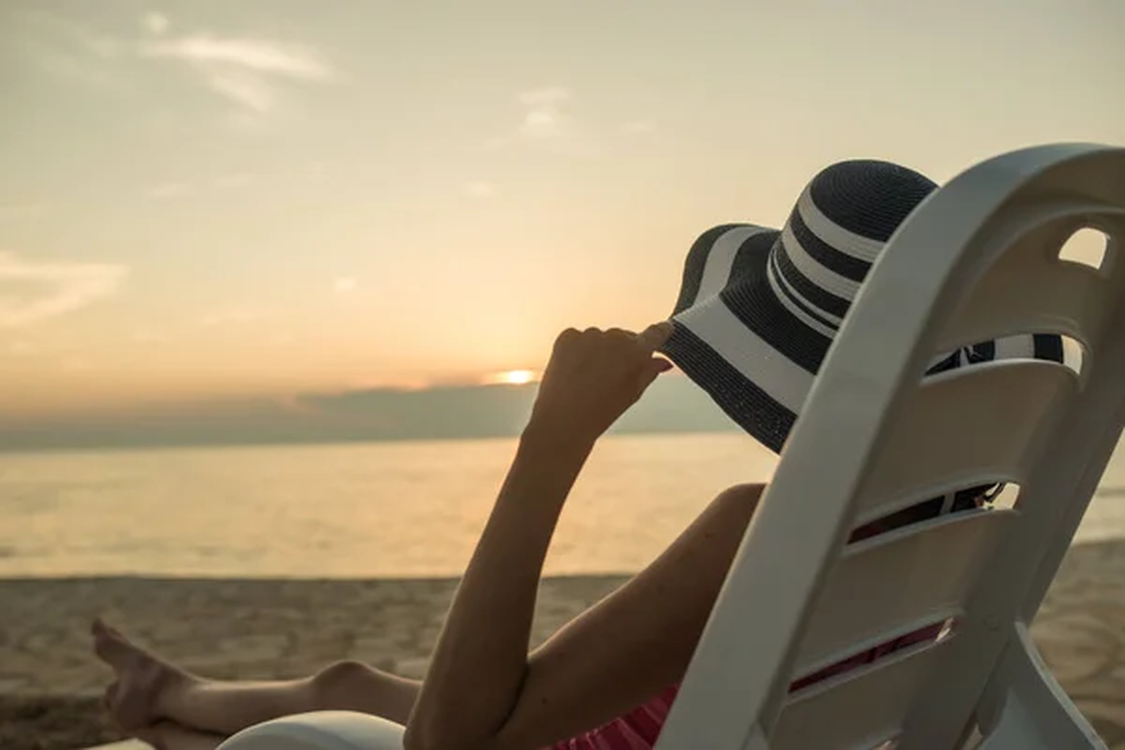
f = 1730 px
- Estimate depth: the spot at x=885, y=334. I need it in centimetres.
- It's roughly 113.4 cm from the lens.
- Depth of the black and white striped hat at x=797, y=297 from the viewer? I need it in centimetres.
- Its depth is about 165.7 cm.
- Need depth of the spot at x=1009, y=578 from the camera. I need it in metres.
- Roughly 1.463 m from the viewpoint.
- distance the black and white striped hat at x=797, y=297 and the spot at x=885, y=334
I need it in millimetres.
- That's roughly 525 mm.
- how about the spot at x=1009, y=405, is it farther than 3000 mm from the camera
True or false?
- false
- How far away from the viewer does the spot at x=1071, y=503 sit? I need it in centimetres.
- Close to 144.3 cm.
